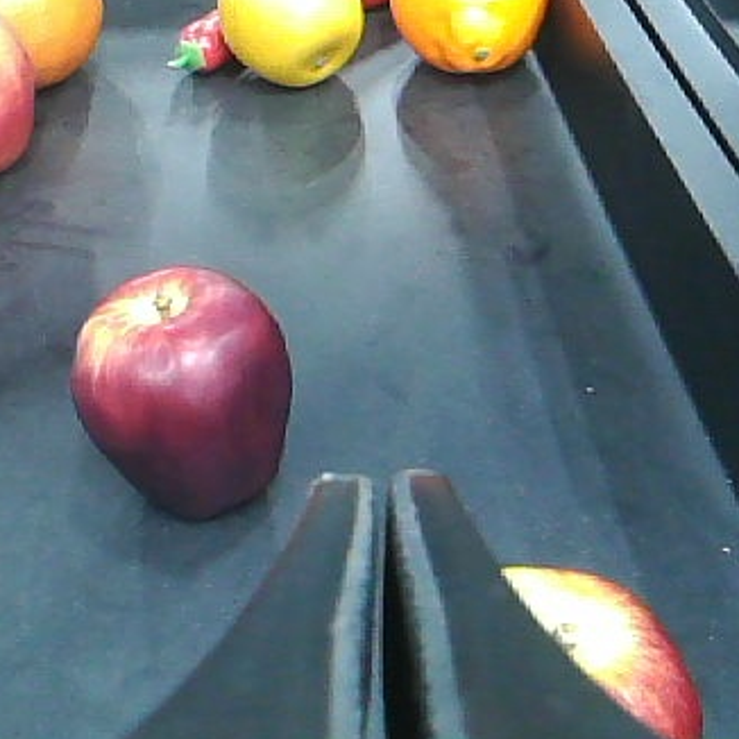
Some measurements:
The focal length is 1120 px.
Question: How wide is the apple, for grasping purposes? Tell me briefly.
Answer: I'd put it at 8.7 centimetres.

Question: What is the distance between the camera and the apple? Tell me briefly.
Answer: Close to 35.7 centimetres.

